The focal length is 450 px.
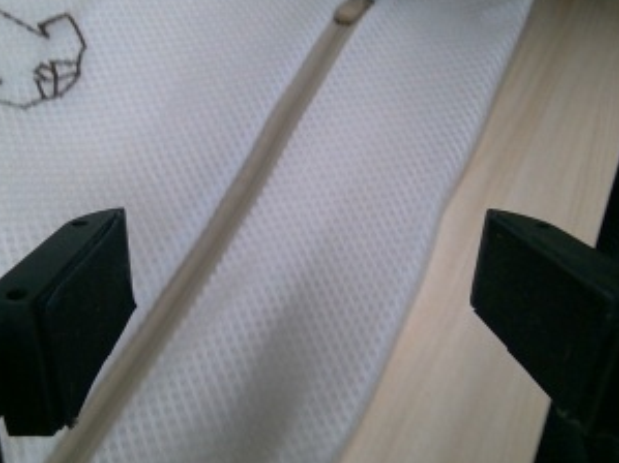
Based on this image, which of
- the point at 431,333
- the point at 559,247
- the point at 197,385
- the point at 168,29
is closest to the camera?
the point at 559,247

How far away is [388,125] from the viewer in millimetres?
215

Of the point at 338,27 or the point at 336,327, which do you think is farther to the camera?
the point at 338,27

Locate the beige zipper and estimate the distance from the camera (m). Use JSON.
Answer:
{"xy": [249, 197], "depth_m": 0.190}

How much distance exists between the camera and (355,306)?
0.182m

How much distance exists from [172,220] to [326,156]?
73mm

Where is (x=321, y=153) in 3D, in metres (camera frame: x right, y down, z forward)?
(0.005, -0.035, 0.204)

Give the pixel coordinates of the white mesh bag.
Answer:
[145,141]

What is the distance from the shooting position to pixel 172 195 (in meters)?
0.184

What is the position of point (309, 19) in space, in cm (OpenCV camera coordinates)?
(-0.1, -10.8, 23.0)

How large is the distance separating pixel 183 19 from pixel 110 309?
0.576 ft

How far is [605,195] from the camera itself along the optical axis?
22.2 centimetres

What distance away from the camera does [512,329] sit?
0.307ft

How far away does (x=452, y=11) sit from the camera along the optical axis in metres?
0.248

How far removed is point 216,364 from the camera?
165 mm

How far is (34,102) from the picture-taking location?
0.187 metres

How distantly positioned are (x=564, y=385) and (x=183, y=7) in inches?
8.76

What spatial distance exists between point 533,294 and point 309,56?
17.1 centimetres

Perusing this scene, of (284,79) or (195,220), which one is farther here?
(284,79)
